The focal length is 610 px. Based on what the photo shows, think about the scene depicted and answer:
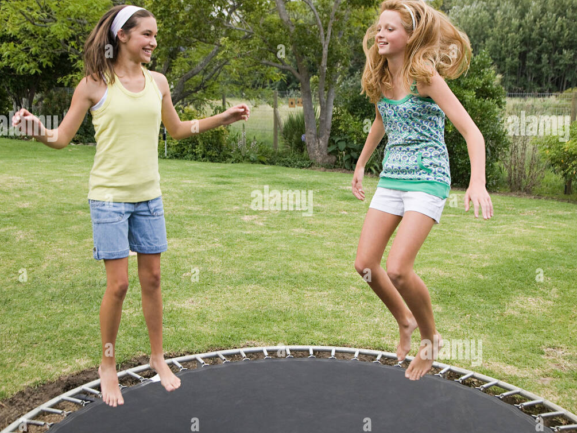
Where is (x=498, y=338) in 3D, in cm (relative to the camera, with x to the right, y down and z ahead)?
(128, 74, 370)

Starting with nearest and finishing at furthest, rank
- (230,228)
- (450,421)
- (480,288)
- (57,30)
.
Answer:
(450,421)
(480,288)
(230,228)
(57,30)

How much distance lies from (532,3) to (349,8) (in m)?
24.2

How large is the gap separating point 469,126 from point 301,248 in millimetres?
3313

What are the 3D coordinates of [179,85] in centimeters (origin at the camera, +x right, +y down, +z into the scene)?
(-268, -322, 1500)

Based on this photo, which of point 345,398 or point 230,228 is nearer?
point 345,398

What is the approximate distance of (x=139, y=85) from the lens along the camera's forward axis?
2559mm

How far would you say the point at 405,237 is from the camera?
2581 millimetres

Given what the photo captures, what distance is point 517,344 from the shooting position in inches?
142

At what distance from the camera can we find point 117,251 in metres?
2.51

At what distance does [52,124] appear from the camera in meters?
15.4

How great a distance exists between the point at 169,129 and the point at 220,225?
377 cm

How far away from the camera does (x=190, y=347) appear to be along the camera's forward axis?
3.44m

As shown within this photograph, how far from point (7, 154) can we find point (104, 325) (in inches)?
423

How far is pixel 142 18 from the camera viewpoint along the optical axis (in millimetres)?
2504

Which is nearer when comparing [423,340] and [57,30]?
[423,340]

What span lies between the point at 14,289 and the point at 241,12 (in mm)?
9469

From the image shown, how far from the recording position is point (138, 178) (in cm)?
251

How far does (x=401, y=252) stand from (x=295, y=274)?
94.1 inches

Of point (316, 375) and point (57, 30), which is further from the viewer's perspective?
point (57, 30)

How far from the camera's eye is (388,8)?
273 centimetres

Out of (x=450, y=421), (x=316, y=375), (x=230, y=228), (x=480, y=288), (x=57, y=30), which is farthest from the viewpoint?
(x=57, y=30)

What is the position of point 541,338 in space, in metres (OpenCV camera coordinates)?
(1.55, 0.75, 3.72)
